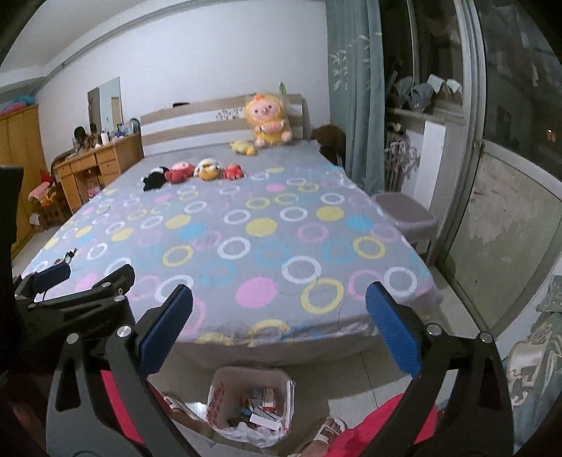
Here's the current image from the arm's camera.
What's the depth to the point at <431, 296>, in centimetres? 46.8 centimetres
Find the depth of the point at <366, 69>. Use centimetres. 101.4 centimetres
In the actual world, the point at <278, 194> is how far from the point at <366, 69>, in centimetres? 99.7 centimetres
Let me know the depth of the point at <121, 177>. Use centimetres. 147.9 centimetres
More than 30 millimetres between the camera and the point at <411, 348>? Yes
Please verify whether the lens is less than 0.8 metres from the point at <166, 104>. No
